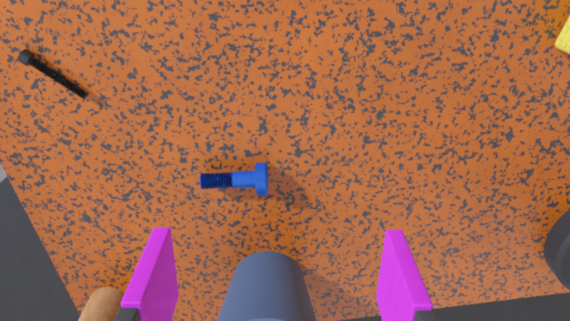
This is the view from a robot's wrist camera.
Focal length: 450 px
Operator: The cup at pixel (267, 291) is how far from the camera? Roughly is fine.
Robot: Roughly 0.31 meters.
Operator: Point (26, 295) is how far from the camera? Roughly is fine.
Robot: Roughly 1.37 meters.
Operator: The bolt at pixel (238, 179) is how far from the camera? Roughly is fine.
Robot: Roughly 0.31 meters.
Operator: Point (34, 127) is how far from the camera? Roughly is fine.
Robot: Roughly 0.31 meters.
